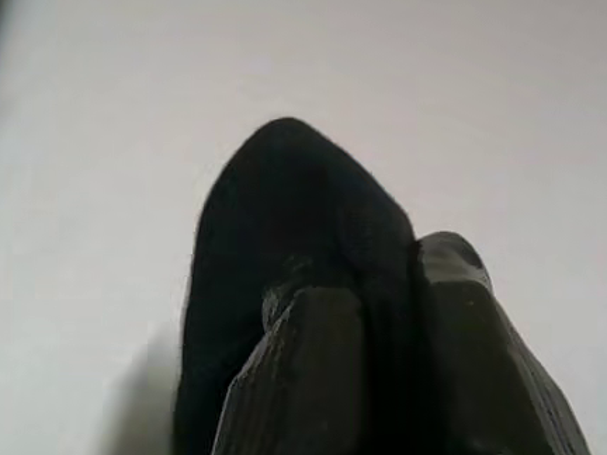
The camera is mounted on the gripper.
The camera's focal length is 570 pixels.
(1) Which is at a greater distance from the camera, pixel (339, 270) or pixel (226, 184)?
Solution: pixel (226, 184)
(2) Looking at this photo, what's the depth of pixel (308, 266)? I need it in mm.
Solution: 89mm
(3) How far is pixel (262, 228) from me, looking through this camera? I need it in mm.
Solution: 105mm
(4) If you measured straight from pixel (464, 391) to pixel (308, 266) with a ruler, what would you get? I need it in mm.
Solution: 35mm
